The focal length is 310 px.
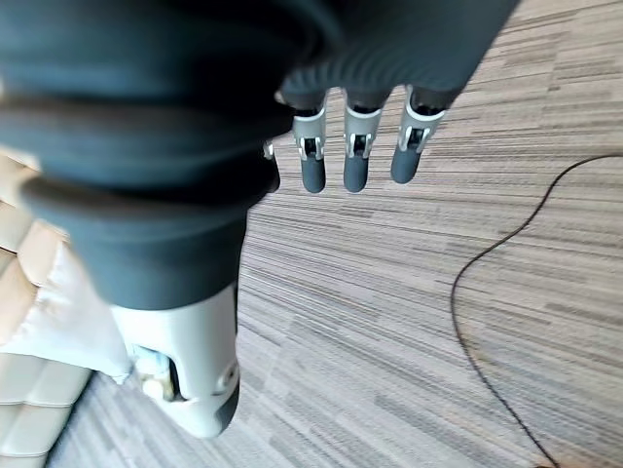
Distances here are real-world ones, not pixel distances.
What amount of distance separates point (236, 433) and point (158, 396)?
2.748 feet

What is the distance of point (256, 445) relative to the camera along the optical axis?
751 millimetres

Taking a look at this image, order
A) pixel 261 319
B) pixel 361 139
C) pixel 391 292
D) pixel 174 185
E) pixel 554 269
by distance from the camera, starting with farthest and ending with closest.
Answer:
pixel 261 319 > pixel 391 292 > pixel 554 269 > pixel 361 139 > pixel 174 185

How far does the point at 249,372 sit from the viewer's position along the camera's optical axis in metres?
0.833

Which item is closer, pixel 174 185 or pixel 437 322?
pixel 174 185

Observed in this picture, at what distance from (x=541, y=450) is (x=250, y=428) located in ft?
1.959

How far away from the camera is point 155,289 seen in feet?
0.201

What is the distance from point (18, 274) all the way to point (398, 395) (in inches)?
51.68

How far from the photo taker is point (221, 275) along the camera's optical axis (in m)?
0.066

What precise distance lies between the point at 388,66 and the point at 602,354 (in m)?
0.645

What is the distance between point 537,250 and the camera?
0.578 m

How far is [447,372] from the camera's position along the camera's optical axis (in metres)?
0.583

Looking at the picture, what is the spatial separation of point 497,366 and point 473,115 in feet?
1.895

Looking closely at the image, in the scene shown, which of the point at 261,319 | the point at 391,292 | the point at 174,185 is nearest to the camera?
the point at 174,185

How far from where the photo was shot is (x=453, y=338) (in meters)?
0.599

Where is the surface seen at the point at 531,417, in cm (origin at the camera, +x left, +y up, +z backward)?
(-37.2, -27.0, -49.0)

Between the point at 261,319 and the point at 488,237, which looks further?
the point at 261,319

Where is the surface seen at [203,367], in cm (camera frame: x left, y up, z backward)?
(2.5, -3.1, -8.2)

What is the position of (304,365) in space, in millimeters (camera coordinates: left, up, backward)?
(-16, -285, -755)

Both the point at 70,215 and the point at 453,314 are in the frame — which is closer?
the point at 70,215

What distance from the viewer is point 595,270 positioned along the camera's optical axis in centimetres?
52.0

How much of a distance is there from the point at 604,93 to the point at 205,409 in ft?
2.942

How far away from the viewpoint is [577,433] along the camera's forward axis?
0.452 meters
